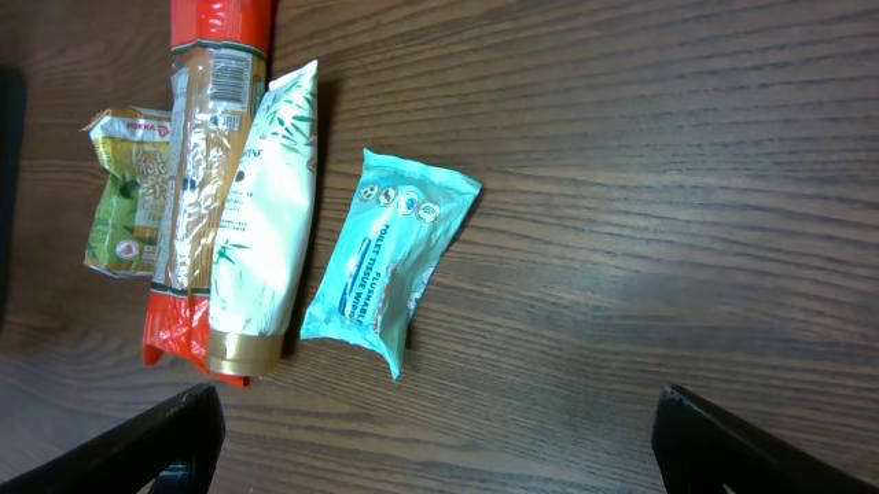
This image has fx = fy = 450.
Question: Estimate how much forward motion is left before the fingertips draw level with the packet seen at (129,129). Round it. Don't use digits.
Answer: Twenty-seven centimetres.

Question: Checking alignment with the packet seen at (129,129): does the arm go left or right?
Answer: Left.

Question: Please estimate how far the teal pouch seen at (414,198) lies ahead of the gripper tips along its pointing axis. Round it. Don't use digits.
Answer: Eighteen centimetres.

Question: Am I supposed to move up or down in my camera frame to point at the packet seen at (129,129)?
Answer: Up.

